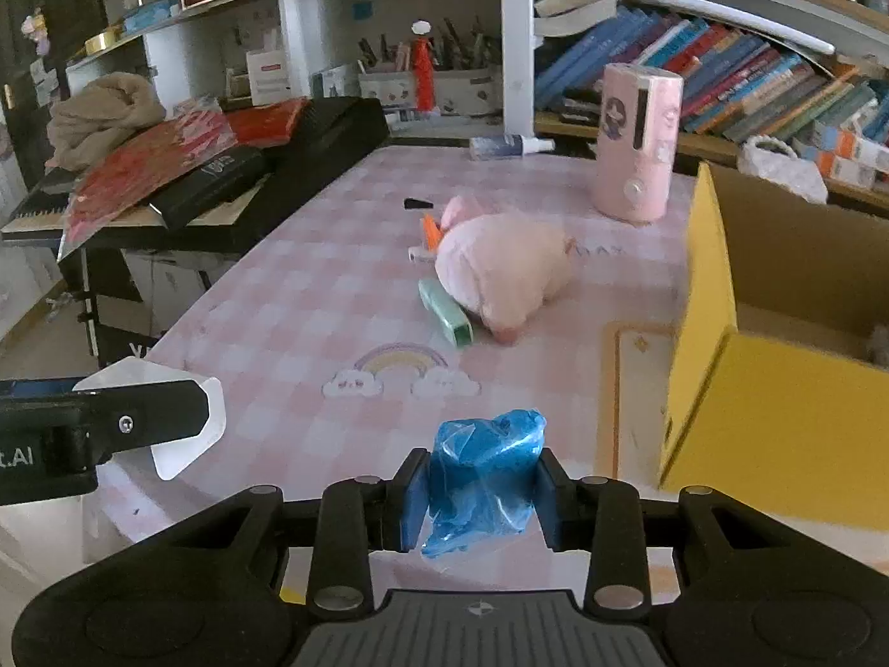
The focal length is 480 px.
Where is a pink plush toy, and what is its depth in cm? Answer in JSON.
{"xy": [501, 270], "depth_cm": 31.2}
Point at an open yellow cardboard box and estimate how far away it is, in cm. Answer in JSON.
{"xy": [813, 432], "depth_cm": 18.0}
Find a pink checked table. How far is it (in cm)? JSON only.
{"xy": [303, 304], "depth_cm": 38.0}
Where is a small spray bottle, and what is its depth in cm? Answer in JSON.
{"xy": [507, 146], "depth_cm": 60.7}
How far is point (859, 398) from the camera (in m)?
0.161
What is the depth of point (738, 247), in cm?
34.2
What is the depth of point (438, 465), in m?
0.121
